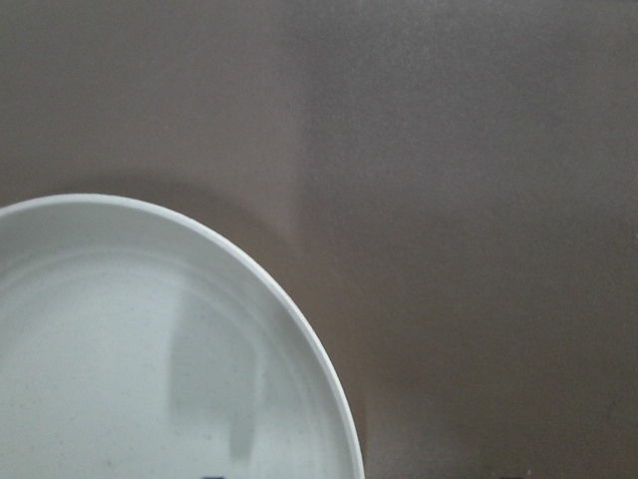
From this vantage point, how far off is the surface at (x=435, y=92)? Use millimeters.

168 millimeters

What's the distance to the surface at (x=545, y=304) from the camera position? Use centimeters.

16.0 centimeters

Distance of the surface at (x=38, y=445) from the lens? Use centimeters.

17.2 centimeters

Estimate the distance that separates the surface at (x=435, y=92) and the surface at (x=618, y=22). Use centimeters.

6.7 centimeters

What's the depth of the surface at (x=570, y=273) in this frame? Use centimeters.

15.9 centimeters

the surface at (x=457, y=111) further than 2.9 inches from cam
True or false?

true

